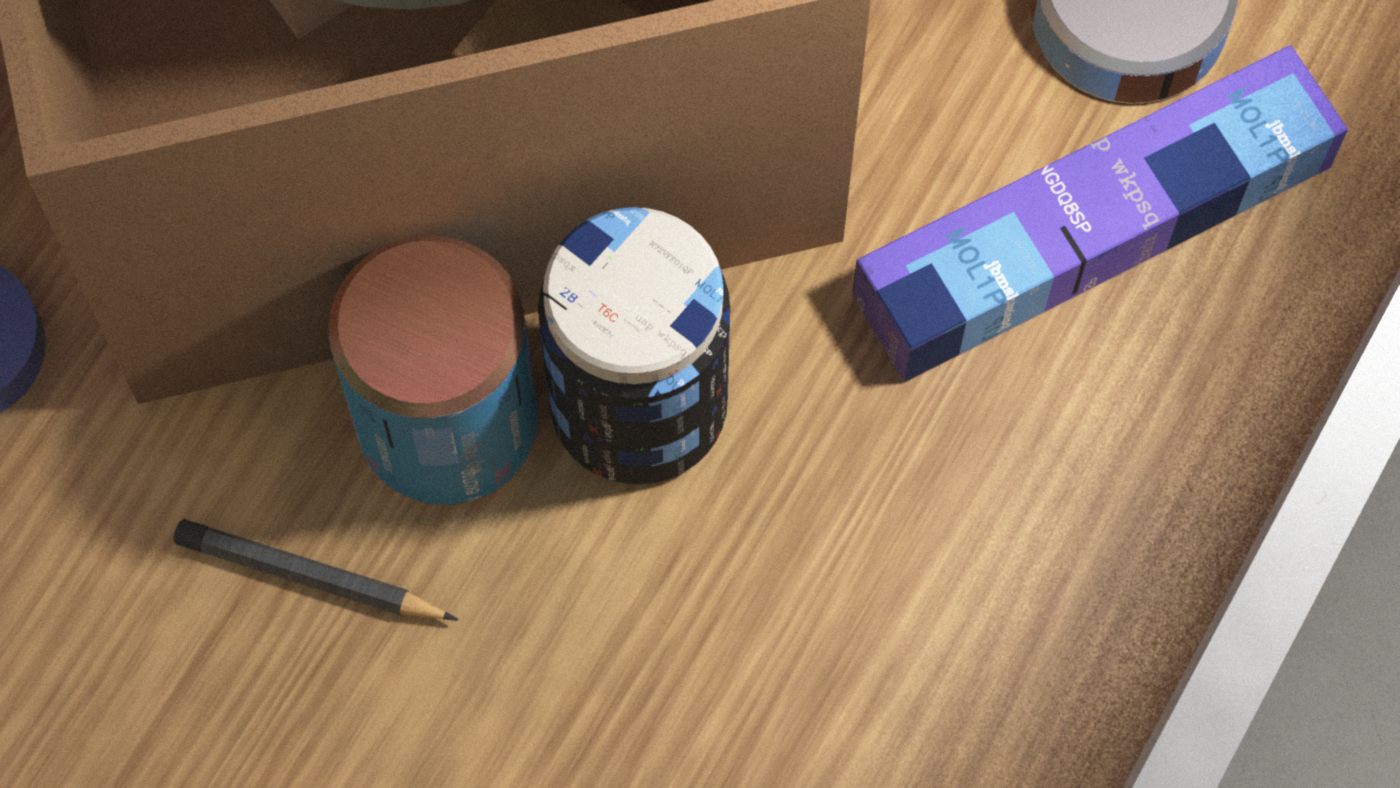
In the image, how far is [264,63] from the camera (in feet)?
4.230

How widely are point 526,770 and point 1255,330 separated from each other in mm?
352

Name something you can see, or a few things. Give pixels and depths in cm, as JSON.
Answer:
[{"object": "box", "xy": [1097, 212], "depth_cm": 122.6}, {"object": "jar", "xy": [635, 345], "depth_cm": 111.2}]

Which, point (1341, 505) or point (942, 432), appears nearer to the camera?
point (1341, 505)

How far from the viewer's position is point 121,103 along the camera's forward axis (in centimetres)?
128.2

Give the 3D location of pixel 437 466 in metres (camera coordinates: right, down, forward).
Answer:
(-0.102, 0.028, 1.173)

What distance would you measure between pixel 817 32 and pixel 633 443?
189mm

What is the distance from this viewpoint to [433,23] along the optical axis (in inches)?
51.03

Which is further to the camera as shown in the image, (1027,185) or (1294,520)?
(1027,185)

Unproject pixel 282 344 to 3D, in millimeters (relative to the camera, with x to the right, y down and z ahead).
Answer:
(-169, -20, 1217)

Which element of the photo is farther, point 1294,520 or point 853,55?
point 853,55

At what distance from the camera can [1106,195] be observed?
122.9cm

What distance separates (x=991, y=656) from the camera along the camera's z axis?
1.199 m

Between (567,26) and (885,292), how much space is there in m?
0.169

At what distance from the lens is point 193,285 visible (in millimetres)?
1144

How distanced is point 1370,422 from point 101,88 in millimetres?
632

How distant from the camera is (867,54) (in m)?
1.295

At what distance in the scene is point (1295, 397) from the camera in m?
1.239
